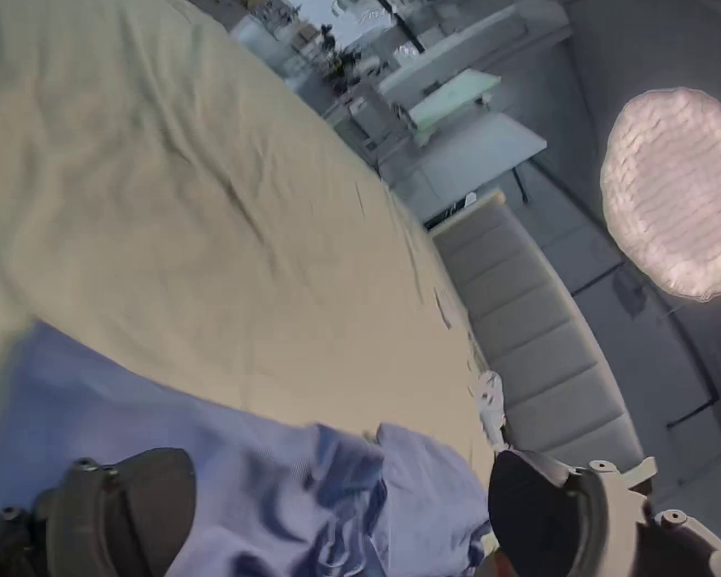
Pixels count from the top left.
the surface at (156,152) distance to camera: 23.5 centimetres
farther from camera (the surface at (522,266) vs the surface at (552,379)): the surface at (522,266)
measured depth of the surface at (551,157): 665.1 centimetres
